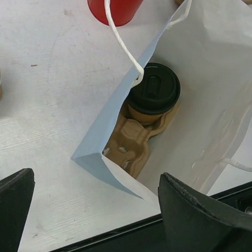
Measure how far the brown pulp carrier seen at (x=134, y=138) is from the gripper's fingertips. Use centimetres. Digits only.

29.3

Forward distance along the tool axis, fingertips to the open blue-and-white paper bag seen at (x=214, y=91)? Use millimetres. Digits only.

199

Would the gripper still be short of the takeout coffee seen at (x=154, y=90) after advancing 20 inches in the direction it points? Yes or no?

no

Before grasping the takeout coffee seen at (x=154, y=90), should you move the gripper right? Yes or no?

yes

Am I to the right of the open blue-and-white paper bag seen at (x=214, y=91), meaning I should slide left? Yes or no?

no

